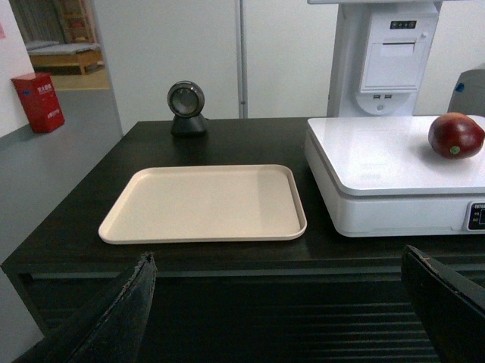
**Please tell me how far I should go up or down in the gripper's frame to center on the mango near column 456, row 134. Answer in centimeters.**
The up/down offset of the mango near column 456, row 134 from the tool axis, in gripper coordinates, is 7.7 centimetres down.

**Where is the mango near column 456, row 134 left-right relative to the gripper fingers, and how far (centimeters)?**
I need to move sideways to line up with the mango near column 456, row 134, and the move is 27.4 centimetres right.

